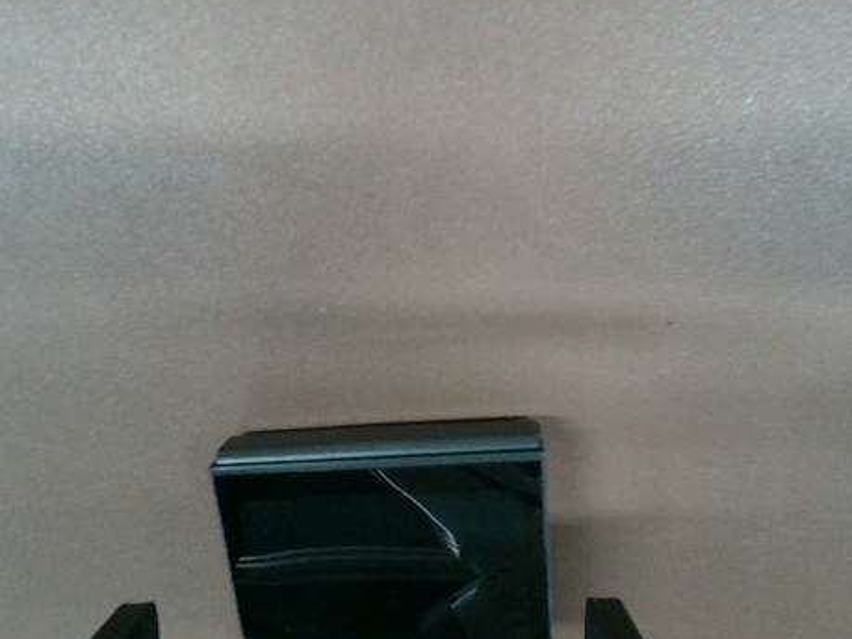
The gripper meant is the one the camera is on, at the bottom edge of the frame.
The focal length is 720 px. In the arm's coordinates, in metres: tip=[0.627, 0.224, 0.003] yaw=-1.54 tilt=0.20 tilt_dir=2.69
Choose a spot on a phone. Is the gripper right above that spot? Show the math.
Phone: at (388, 543)
Where the gripper would land: (376, 614)
Error right in the picture ≈ 0.004 m
Error up in the picture ≈ 0.022 m
Picture right, in the arm's axes = (cos(yaw), sin(yaw)) = (cos(-1.54), sin(-1.54)) = (0.031, -1.000)
Picture up, in the arm's axes = (-sin(yaw), cos(yaw)) = (1.000, 0.031)
Move = error right × picture right + error up × picture up = 0.004 × (0.031, -1.000) + 0.022 × (1.000, 0.031) = (0.022, -0.003) m
New position = tip + move = (0.627, 0.224) + (0.022, -0.003) = (0.649, 0.221) m
Length of the move = √(0.022² + (-0.003)²) = 0.022 m
Lined up (within 0.02 m)? 0.022 ≥ 0.02, so no
